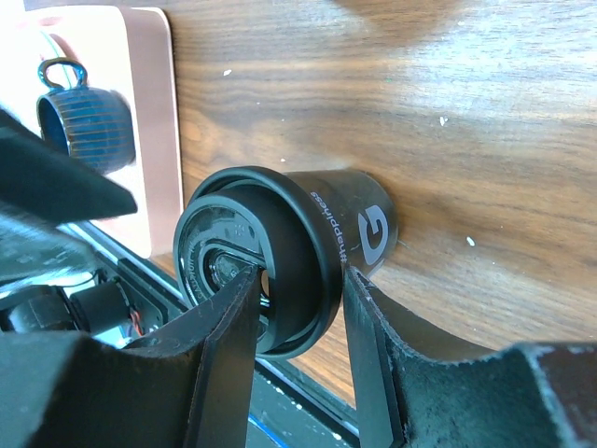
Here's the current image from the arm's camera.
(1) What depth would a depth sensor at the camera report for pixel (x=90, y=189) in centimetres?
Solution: Approx. 18.3 centimetres
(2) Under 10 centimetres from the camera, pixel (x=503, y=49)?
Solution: No
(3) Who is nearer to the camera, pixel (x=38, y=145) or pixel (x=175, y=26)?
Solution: Pixel (x=38, y=145)
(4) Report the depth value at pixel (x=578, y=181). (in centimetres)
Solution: Approx. 15.8 centimetres
